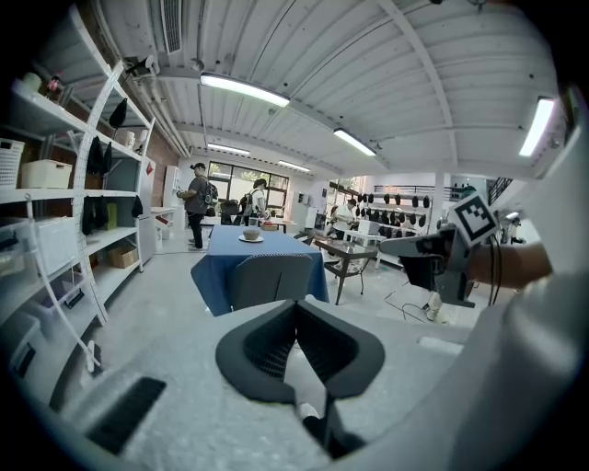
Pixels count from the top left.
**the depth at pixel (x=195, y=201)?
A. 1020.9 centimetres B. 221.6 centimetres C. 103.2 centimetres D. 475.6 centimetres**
B. 221.6 centimetres

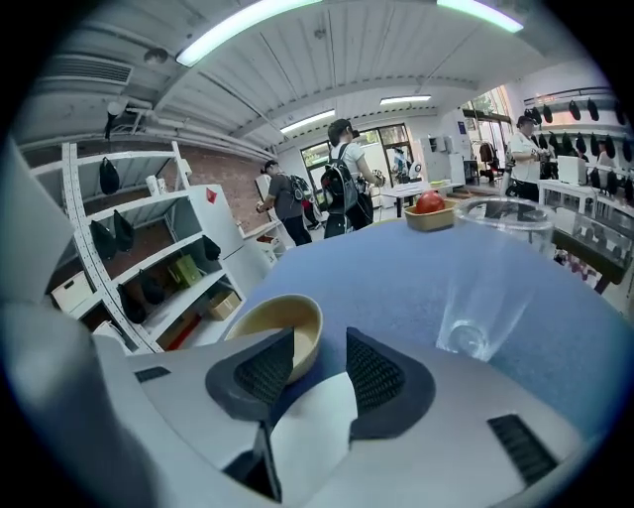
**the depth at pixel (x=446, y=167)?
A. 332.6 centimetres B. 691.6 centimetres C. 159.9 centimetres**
A. 332.6 centimetres

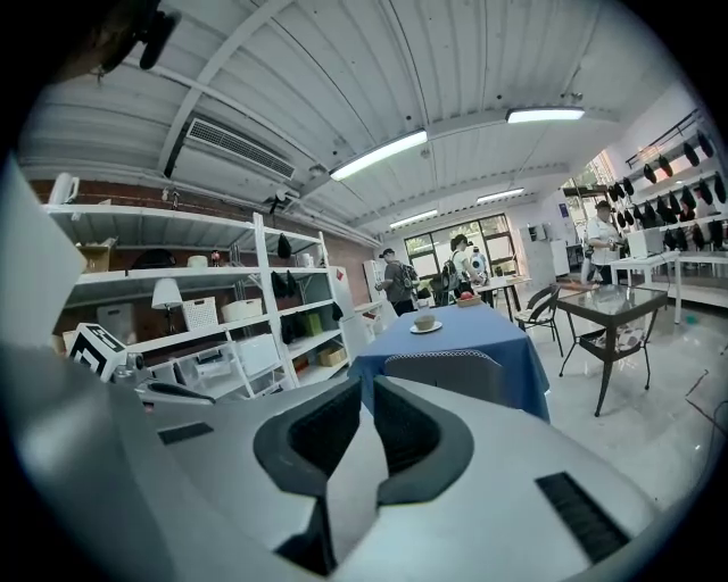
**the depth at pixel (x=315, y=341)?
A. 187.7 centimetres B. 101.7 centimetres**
A. 187.7 centimetres

